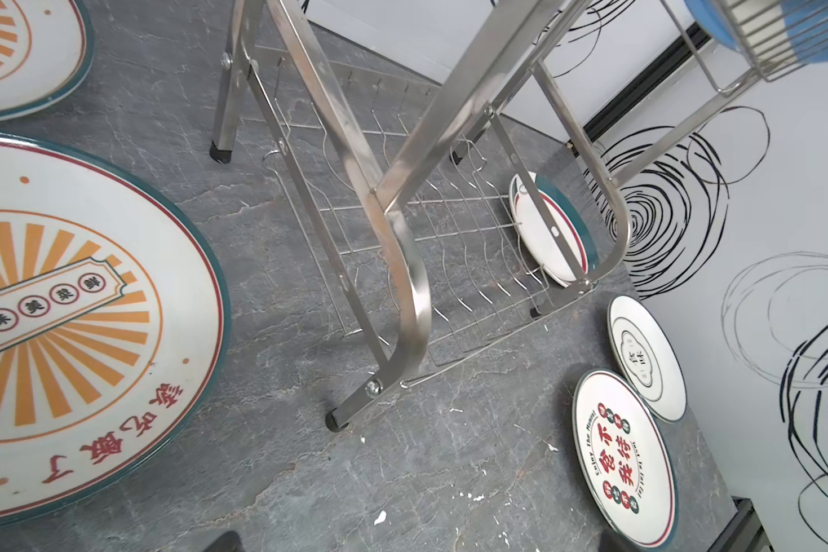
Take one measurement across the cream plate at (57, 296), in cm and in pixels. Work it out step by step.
Physical size ≈ 19.4 cm
Opposite edges: (56, 146), (56, 506)
Size in pixels = 506 − 146 = 360 px
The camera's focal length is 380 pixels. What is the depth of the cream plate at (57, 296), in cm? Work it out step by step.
Distance = focal length × physical size / size in pixels = 380 × 19.4 / 360 = 20.5 cm
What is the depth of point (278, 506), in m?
0.243
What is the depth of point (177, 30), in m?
0.339
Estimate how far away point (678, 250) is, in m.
0.726
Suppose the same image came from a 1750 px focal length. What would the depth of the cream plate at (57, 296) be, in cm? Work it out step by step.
Distance = focal length × physical size / size in pixels = 1750 × 19.4 / 360 = 94.3 cm
